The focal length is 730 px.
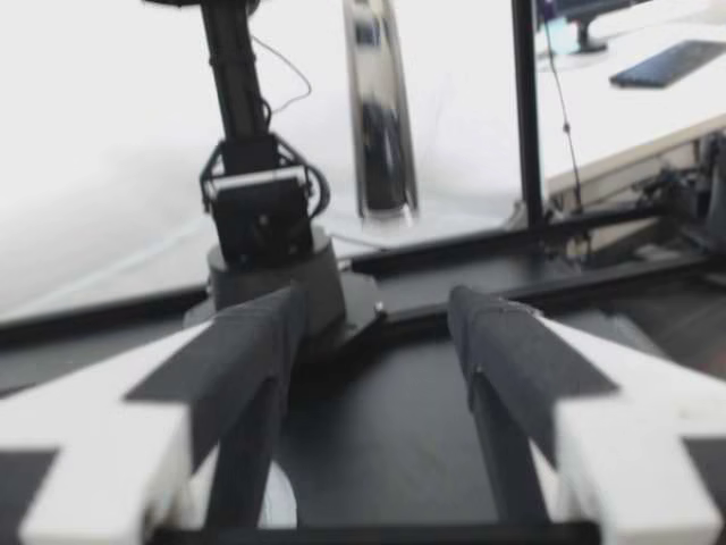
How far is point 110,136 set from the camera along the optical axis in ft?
3.124

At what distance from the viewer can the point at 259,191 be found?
0.614 meters

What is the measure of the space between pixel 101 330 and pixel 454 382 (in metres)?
0.417

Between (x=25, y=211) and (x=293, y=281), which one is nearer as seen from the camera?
(x=293, y=281)

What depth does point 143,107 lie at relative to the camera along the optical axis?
0.955 metres

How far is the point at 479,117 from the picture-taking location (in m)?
0.951

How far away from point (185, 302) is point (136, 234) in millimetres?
221

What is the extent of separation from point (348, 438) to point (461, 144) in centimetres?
51.9

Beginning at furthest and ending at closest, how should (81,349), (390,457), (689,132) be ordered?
(689,132), (81,349), (390,457)

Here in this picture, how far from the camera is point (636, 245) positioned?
861 mm

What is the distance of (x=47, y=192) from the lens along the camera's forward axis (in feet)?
3.065

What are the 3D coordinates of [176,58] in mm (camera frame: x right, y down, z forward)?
(-273, -275, 946)

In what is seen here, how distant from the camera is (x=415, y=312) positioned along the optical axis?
0.714 metres

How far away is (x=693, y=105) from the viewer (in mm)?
1289

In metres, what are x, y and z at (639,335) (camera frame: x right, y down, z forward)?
(0.230, 0.061, 0.655)

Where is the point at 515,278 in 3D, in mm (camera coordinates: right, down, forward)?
(141, 11, 788)

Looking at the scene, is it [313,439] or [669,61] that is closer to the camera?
[313,439]

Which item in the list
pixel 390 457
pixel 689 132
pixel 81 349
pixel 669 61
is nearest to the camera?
pixel 390 457

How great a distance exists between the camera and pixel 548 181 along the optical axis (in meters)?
0.980

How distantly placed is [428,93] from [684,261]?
0.398 metres

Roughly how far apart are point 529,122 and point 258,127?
354 mm

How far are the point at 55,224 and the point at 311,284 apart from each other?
47.0 cm
